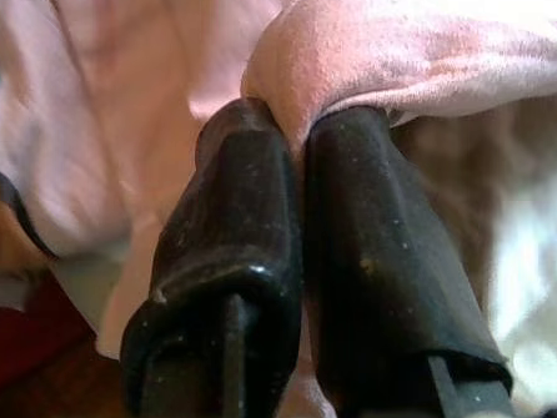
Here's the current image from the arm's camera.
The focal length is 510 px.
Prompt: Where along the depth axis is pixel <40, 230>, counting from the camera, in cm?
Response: 19.3 cm

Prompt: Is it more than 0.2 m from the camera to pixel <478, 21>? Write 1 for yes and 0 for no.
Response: 0

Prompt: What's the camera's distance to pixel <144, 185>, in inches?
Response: 7.3 in

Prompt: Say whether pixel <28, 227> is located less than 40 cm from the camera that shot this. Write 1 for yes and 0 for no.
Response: 1

